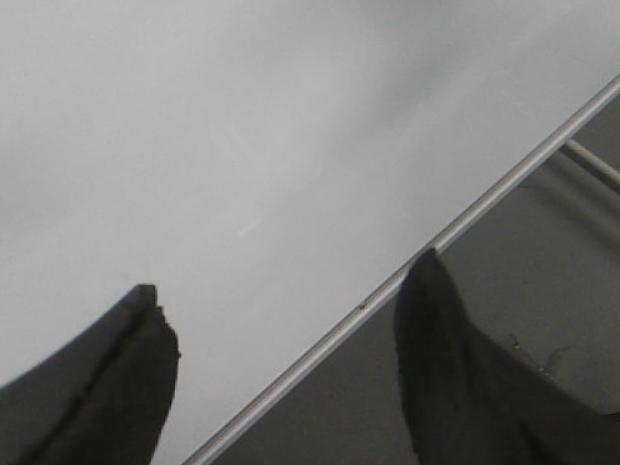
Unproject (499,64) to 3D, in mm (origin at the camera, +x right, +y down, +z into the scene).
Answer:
(144, -128, 466)

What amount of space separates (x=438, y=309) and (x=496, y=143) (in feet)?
1.39

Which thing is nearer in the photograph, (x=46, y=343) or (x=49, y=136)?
(x=49, y=136)

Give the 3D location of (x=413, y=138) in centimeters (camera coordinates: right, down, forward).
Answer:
(7.6, -6.9, 44.9)

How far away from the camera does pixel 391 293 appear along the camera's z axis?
49.9 centimetres

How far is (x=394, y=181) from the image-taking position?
17.95 inches

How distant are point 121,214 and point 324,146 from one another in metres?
0.14

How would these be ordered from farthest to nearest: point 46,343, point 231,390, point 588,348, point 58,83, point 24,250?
point 588,348 → point 231,390 → point 46,343 → point 24,250 → point 58,83

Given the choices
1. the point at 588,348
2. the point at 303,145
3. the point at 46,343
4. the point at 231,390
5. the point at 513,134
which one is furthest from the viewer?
the point at 588,348

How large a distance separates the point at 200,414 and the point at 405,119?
0.25 m

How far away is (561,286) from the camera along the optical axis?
118.6 cm

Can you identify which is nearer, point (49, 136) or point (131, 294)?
point (131, 294)

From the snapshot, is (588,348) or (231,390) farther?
(588,348)

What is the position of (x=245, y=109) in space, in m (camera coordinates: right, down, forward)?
(-0.040, -0.076, 0.372)

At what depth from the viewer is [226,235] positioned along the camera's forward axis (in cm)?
39.8

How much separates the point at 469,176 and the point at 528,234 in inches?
31.08

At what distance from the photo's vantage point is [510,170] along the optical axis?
52.0 cm

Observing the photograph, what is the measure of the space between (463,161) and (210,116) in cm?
21.9

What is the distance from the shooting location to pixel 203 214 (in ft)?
1.26

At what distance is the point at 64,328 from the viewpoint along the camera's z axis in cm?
36.2

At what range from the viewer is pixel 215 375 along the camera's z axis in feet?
1.43

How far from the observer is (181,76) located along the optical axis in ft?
1.13

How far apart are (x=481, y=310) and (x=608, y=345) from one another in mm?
220
